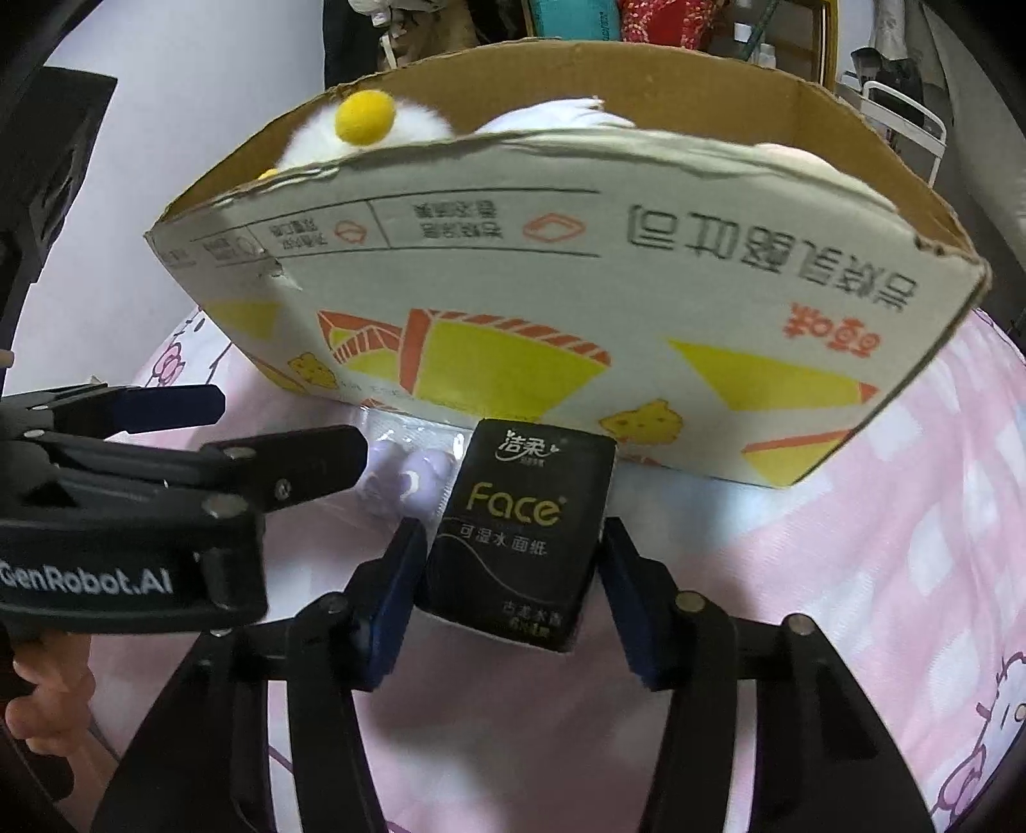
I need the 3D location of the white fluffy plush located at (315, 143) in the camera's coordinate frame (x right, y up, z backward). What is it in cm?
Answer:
[-5.7, 8.2, -8.3]
